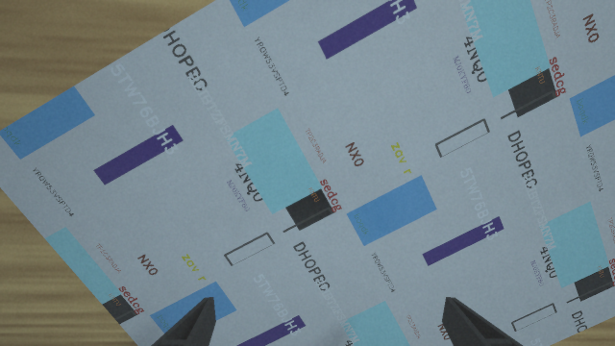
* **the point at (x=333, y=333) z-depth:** 14.7 centimeters.
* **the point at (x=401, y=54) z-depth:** 11.5 centimeters.
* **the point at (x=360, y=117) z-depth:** 12.1 centimeters.
